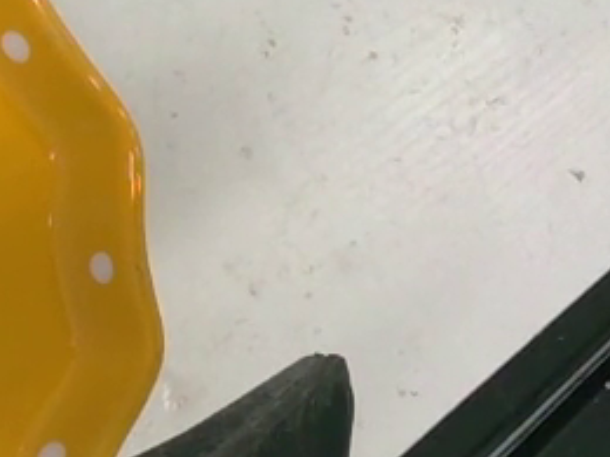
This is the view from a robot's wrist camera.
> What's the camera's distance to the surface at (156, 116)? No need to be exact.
0.29m
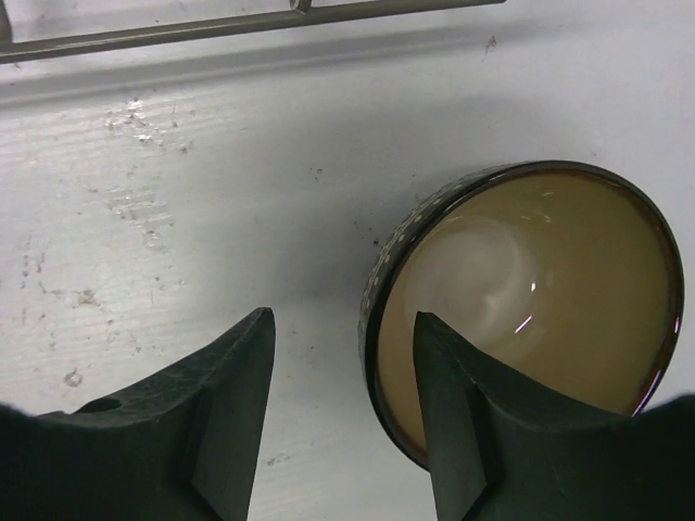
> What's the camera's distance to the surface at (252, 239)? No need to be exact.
0.18m
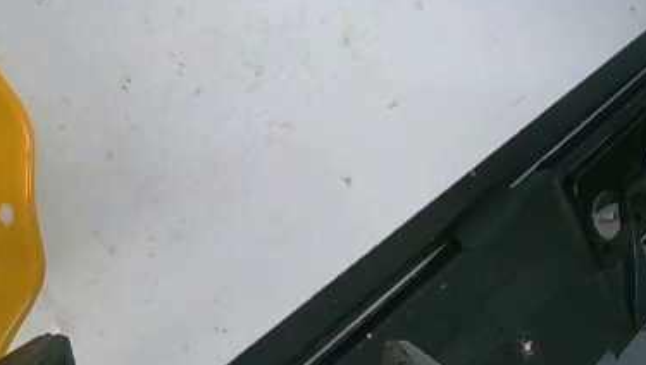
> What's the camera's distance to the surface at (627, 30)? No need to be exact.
0.53m
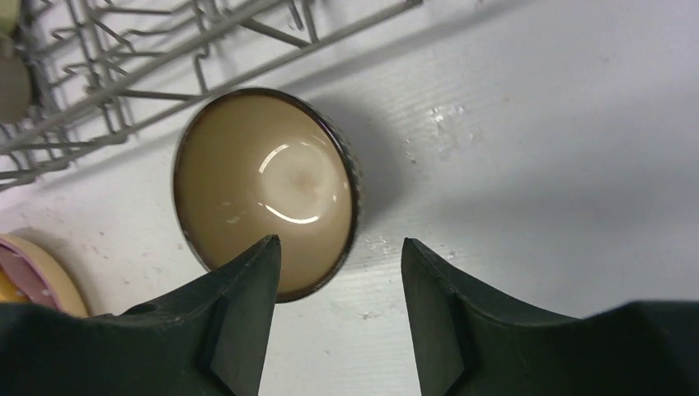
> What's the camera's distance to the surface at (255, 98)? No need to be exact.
0.19m
